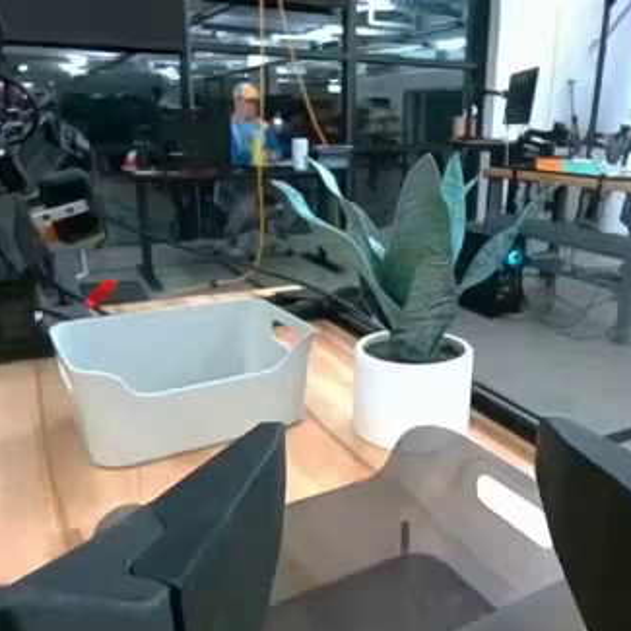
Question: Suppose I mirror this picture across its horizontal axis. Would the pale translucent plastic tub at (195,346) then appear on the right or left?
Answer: left

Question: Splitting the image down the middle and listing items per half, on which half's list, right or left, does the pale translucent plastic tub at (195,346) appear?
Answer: left

